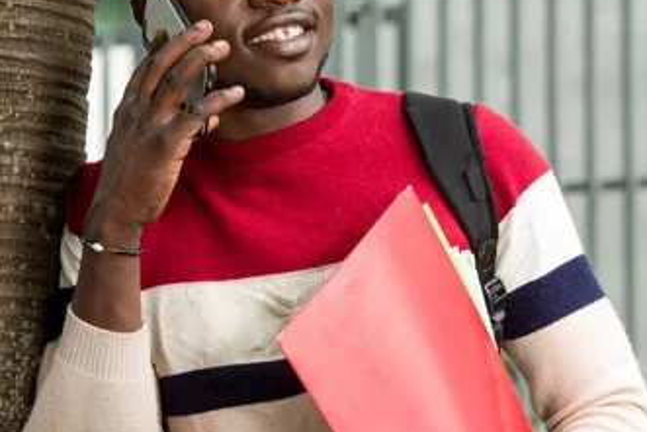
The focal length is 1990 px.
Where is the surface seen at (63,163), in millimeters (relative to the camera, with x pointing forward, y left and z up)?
(2414, 316, 64)

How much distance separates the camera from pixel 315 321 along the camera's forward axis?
80.2 inches

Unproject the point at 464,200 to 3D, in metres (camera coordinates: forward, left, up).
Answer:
(2.17, -0.15, 0.02)

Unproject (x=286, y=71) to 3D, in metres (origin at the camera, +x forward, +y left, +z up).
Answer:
(2.15, 0.04, 0.16)

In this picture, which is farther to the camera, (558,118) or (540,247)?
(558,118)

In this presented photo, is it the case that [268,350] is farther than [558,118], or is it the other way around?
[558,118]

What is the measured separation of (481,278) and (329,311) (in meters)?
0.21

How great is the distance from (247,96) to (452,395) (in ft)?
1.29

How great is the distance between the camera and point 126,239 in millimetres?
2107

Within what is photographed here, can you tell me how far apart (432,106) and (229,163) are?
237 millimetres

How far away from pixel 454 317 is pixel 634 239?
3.73 meters

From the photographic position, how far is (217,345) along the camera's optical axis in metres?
2.16

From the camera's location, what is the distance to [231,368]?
2158mm

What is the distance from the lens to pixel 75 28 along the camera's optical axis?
2.44m

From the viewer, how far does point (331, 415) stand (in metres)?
2.02

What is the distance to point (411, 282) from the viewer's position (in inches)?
83.0

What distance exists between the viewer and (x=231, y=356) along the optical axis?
2.16m

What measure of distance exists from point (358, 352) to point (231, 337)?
0.16 m

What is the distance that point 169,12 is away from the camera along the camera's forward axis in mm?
2151

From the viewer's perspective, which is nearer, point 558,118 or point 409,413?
point 409,413

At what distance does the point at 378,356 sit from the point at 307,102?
0.33 meters
